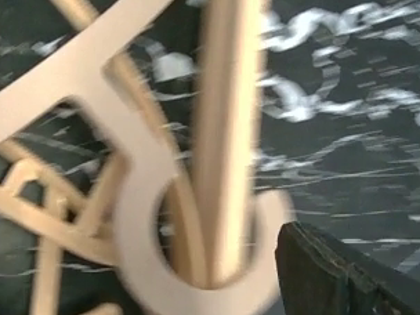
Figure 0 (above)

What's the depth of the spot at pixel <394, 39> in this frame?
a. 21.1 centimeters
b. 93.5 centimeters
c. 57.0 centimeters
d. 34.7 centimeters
d. 34.7 centimeters
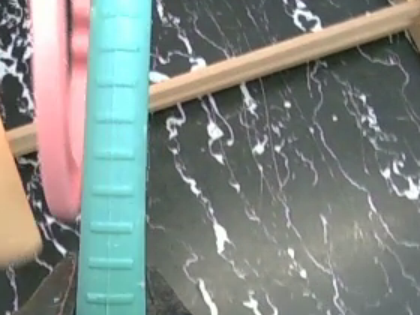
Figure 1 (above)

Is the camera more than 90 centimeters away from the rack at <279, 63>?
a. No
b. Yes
a. No
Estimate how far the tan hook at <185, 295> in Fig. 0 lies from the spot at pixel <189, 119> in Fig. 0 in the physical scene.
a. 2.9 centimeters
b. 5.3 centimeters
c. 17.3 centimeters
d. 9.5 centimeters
d. 9.5 centimeters
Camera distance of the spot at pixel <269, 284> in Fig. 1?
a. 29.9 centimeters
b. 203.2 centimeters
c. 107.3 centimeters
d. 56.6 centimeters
d. 56.6 centimeters
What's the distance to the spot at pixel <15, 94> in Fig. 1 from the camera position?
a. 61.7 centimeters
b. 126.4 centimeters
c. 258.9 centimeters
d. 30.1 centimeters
a. 61.7 centimeters
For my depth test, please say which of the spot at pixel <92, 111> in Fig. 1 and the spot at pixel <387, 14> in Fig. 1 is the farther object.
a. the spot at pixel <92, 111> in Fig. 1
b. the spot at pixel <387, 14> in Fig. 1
b. the spot at pixel <387, 14> in Fig. 1
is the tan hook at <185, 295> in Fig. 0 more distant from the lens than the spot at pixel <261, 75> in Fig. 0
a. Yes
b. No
b. No
